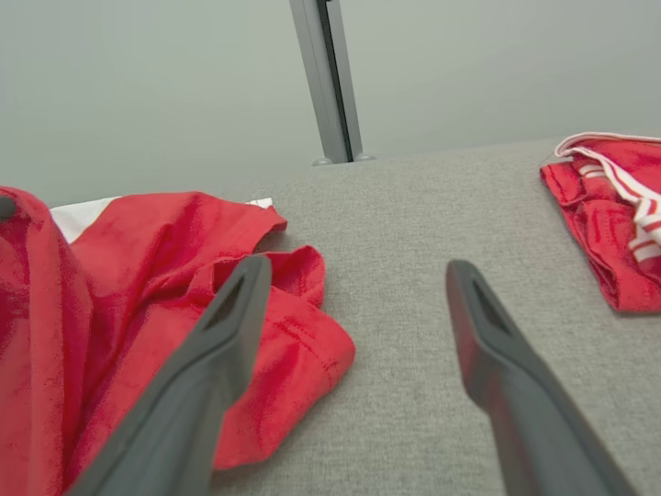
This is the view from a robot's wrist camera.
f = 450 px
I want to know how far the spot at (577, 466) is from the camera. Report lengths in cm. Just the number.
5.9
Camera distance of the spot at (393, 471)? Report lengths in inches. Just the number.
6.7
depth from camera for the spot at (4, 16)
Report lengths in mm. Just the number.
670
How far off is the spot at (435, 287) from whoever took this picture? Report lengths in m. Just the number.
0.244
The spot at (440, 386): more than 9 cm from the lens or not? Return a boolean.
True
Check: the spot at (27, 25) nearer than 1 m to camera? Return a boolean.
True
